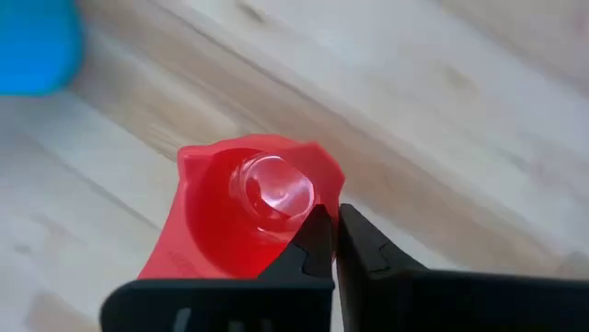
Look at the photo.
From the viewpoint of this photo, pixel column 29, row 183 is 20.8 cm away.
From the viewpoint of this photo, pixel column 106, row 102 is 19.2 cm away.
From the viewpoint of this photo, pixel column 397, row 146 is 17.0 cm away.
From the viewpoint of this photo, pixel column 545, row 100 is 15.7 cm away.
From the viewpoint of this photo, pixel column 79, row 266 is 21.1 cm away.
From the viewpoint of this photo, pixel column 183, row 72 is 18.2 cm away.
